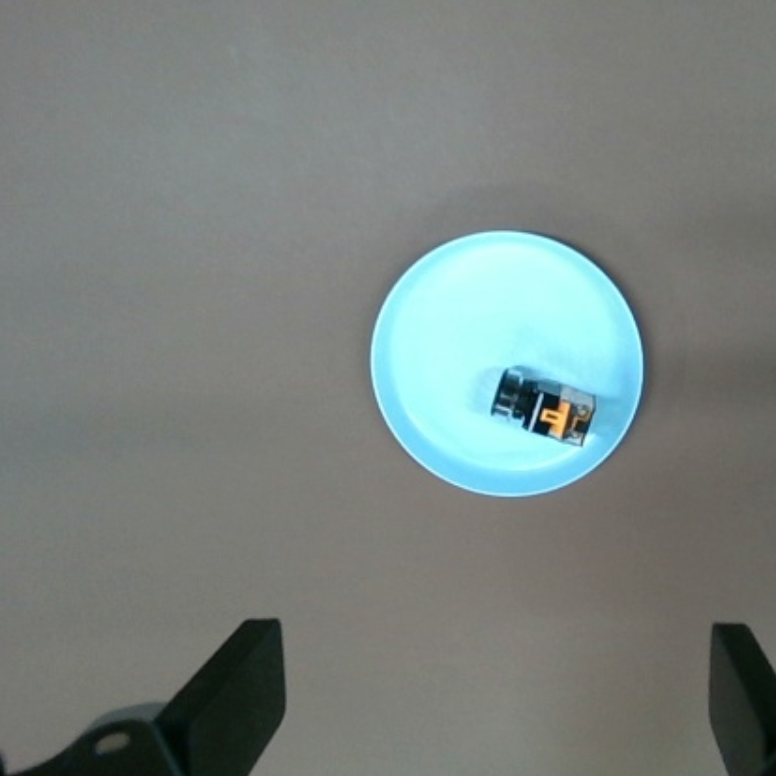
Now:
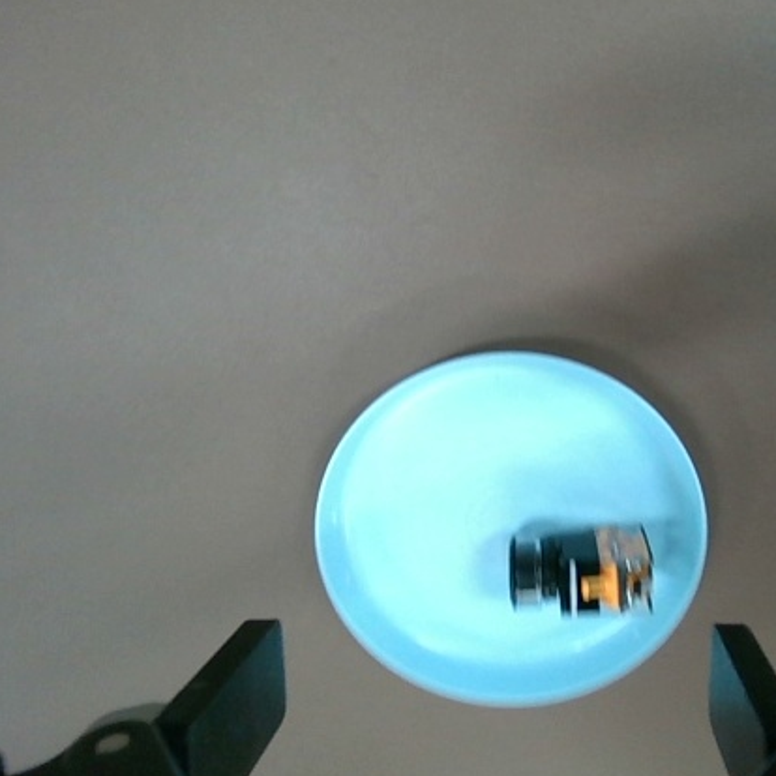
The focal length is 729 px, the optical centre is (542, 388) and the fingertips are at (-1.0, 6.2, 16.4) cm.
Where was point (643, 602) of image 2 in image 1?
[579, 437]
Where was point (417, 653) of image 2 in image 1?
[415, 436]
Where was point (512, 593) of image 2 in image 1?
[493, 408]
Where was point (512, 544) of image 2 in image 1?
[504, 374]
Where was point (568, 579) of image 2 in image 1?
[535, 405]
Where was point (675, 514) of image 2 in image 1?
[619, 391]
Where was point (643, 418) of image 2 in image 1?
[617, 310]
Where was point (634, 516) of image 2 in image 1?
[591, 384]
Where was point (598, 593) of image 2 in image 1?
[552, 419]
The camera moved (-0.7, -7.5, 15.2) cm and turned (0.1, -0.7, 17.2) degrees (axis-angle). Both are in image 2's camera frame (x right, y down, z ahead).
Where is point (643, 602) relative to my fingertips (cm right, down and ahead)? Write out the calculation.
Same point in image 1: (579, 437)
Lens distortion: small
Corrected for the turn = (579, 437) rotated by (-0.1, 0.7, -17.2) degrees = (601, 424)
Shift in y = 424 - 602 = -178 px
Pixels from centre = 424 - 388 = 36 px
Depth = (focal length * move down - pixels from centre * move ahead) / shift = (729 * (-7.5) - 36 * 15.2) / (-178) = (-5467.5 - 547.2) / (-178) = -6014.7 / (-178) = 33.8 cm
Right of the camera = (x - centre x) * depth / focal length = (643 - 542) * 33.8 / 729 = 4.7 cm
Down from the camera = (y - centre y) * depth / focal length = (602 - 388) * 33.8 / 729 = 9.9 cm
From the fingertips = (right, down, depth) - fingertips = (4.7, 9.9, 33.8) - (-1.0, 6.2, 16.4) = (5.7, 3.7, 17.4) cm
Between the fingers? no
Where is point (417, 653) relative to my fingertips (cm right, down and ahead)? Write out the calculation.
Same point in image 1: (415, 436)
Lens distortion: small
Corrected for the turn = (415, 436) rotated by (-0.1, 0.7, -17.2) degrees = (444, 471)
Shift in y = 471 - 653 = -182 px
Pixels from centre = 471 - 388 = 83 px
Depth = (focal length * move down - pixels from centre * move ahead) / shift = (729 * (-7.5) - 83 * 15.2) / (-182) = (-5467.5 - 1261.6) / (-182) = -6729.1 / (-182) = 37.0 cm
Right of the camera = (x - centre x) * depth / focal length = (417 - 542) * 37.0 / 729 = -6.3 cm
Down from the camera = (y - centre y) * depth / focal length = (653 - 388) * 37.0 / 729 = 13.4 cm
From the fingertips = (right, down, depth) - fingertips = (-6.3, 13.4, 37.0) - (-1.0, 6.2, 16.4) = (-5.3, 7.2, 20.6) cm
Between the fingers? no
